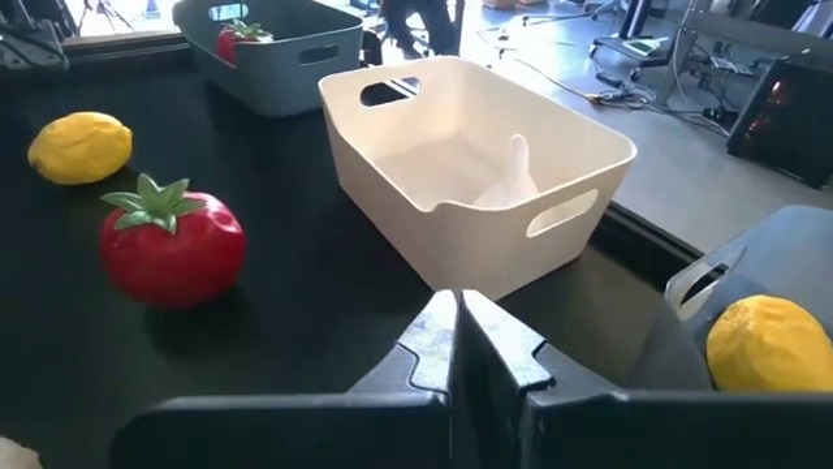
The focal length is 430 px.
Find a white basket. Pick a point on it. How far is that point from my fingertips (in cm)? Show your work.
Where the fingertips would meet: at (467, 308), depth: about 10.9 cm
White basket: at (475, 164), depth: about 37.8 cm
Forward = object depth - fingertip depth = 37.8 - 10.9 = 26.9 cm
Right of the fingertips: about 3.4 cm
Down from the fingertips: about -8.1 cm
Straight-line distance = sqrt(forward^2 + right^2 + down^2) = sqrt(26.9^2 + 3.4^2 + (-8.1)^2) = 28.3 cm
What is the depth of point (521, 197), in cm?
27.0
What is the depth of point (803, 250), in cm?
21.0
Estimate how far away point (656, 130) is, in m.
2.377
